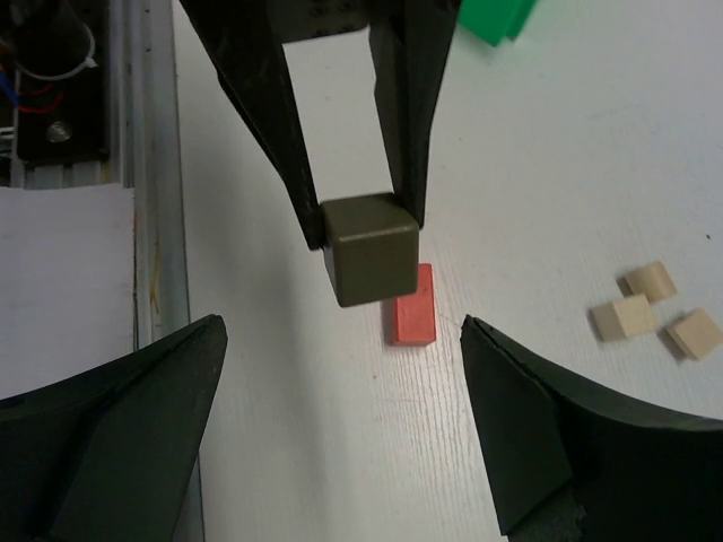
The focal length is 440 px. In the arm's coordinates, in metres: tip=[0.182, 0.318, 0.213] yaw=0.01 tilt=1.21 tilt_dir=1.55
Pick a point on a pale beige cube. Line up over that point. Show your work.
Pale beige cube: pixel (628, 316)
Where the gripper would land: (331, 380)
Gap right in the picture: about 0.223 m
Gap up in the picture: about 0.049 m
Picture right, in the arm's axes = (cos(yaw), sin(yaw)) = (cos(0.01), sin(0.01)) = (1.000, 0.010)
Picture up, in the arm's axes = (-sin(yaw), cos(yaw)) = (-0.010, 1.000)
Move = gap right * picture right + gap up * picture up = 0.223 * (1.000, 0.010) + 0.049 * (-0.010, 1.000) = (0.223, 0.051) m
Target = tip + move = (0.182, 0.318) + (0.223, 0.051) = (0.405, 0.369) m
Length of the move = sqrt(0.223^2 + 0.051^2) = 0.229 m
Lined up already (within 0.02 m)? 0.229 >= 0.02, so no
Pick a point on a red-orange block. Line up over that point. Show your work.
Red-orange block: pixel (415, 326)
Where the gripper would land: (331, 380)
Gap right in the picture: about 0.058 m
Gap up in the picture: about 0.036 m
Picture right, in the arm's axes = (cos(yaw), sin(yaw)) = (cos(0.01), sin(0.01)) = (1.000, 0.010)
Picture up, in the arm's axes = (-sin(yaw), cos(yaw)) = (-0.010, 1.000)
Move = gap right * picture right + gap up * picture up = 0.058 * (1.000, 0.010) + 0.036 * (-0.010, 1.000) = (0.058, 0.037) m
Target = tip + move = (0.182, 0.318) + (0.058, 0.037) = (0.240, 0.355) m
Length of the move = sqrt(0.058^2 + 0.037^2) = 0.069 m
Lined up already (within 0.02 m)? 0.069 >= 0.02, so no
